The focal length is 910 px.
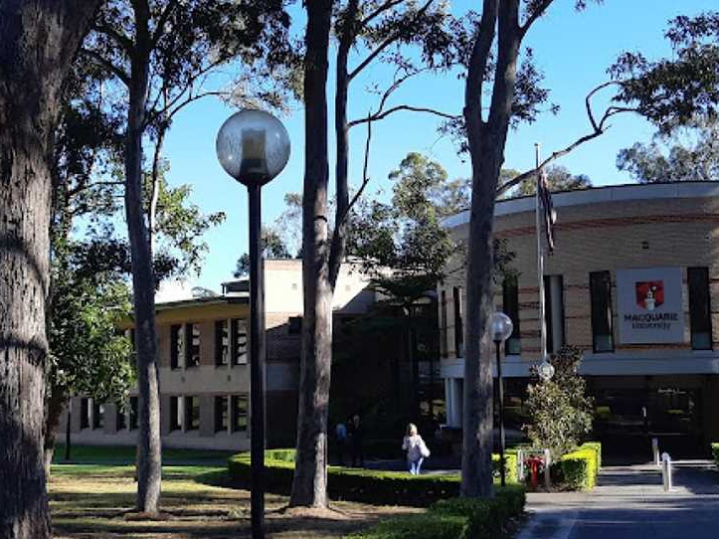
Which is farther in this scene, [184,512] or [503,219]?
[503,219]

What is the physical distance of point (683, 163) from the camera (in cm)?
5691

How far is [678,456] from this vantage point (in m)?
32.8

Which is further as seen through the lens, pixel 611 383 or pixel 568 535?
pixel 611 383

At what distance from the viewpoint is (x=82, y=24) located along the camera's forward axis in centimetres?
648

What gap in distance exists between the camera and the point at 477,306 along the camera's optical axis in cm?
1499

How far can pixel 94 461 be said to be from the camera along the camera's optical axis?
123ft

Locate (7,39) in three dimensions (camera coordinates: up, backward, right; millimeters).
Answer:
(1533, -6096, -2345)

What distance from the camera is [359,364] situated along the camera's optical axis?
42594 millimetres

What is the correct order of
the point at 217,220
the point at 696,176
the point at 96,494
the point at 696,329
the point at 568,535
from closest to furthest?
the point at 568,535, the point at 96,494, the point at 217,220, the point at 696,329, the point at 696,176

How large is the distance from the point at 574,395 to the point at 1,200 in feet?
70.5

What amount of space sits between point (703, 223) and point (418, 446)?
14468 millimetres

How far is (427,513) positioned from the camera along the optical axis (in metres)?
11.5

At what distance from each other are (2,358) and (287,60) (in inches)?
505

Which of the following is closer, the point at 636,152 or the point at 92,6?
the point at 92,6

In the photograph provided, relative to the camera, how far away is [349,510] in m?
16.6

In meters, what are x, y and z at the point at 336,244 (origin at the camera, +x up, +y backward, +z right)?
(0.44, -15.87, -0.40)

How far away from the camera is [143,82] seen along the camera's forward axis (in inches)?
647

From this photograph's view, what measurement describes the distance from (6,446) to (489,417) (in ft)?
34.5

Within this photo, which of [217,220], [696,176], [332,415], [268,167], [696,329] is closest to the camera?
[268,167]

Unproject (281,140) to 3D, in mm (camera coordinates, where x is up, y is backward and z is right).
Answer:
(882, -6267, -531)

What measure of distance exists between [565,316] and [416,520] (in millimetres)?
23098

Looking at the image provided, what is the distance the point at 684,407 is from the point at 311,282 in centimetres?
2249
